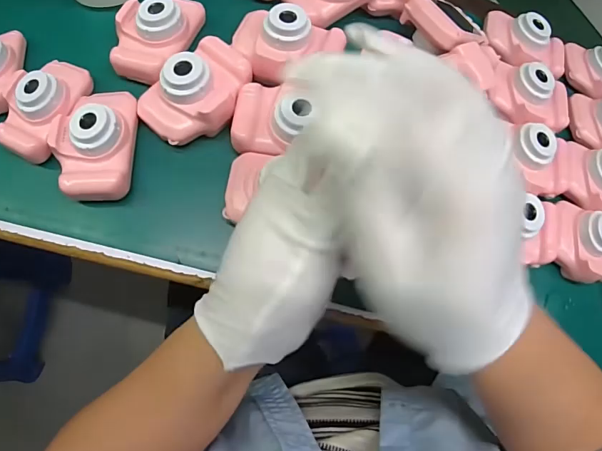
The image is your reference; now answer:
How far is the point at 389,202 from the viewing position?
149 millimetres

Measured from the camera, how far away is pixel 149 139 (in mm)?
306

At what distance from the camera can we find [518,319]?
7.07 inches

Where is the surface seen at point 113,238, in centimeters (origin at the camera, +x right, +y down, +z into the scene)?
(-13.3, 0.6, 29.4)

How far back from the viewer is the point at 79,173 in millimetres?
273

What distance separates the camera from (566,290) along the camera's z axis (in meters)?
0.321

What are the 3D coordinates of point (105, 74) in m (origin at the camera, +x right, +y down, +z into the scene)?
(-0.151, -0.126, 0.311)

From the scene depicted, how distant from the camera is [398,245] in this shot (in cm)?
15.3

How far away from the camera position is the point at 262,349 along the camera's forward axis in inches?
8.02

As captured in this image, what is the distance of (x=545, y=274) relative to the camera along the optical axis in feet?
1.050

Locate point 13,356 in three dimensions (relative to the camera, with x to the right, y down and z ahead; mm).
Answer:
(-640, 271, 791)

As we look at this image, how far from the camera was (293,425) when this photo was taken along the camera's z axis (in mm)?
271
